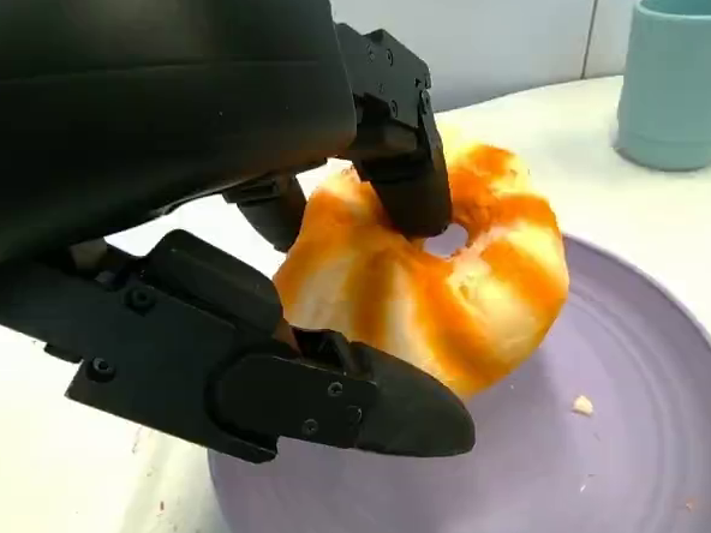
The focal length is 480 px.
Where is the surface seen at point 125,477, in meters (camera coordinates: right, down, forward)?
(-0.095, 0.088, 0.195)

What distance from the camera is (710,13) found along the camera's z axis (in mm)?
276

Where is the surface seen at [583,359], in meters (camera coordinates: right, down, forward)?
(0.097, 0.040, 0.199)

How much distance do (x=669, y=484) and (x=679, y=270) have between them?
12.0 cm

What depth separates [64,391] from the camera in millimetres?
236

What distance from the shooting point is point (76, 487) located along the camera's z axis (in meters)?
0.194

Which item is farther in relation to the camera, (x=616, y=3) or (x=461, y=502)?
(x=616, y=3)

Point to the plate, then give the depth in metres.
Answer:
(644, 456), 0.163 metres

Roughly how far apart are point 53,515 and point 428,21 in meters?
0.406

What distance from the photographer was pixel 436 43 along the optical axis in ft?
1.317

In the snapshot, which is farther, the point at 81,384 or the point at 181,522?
the point at 181,522

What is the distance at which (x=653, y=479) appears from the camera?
157mm

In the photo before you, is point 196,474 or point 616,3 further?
point 616,3

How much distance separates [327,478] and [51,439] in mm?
133

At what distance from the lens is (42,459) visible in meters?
0.208

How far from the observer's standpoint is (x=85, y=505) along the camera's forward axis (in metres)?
0.188

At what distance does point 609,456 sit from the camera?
0.167 meters

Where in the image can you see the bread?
(478, 283)

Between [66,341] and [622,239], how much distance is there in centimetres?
26.5
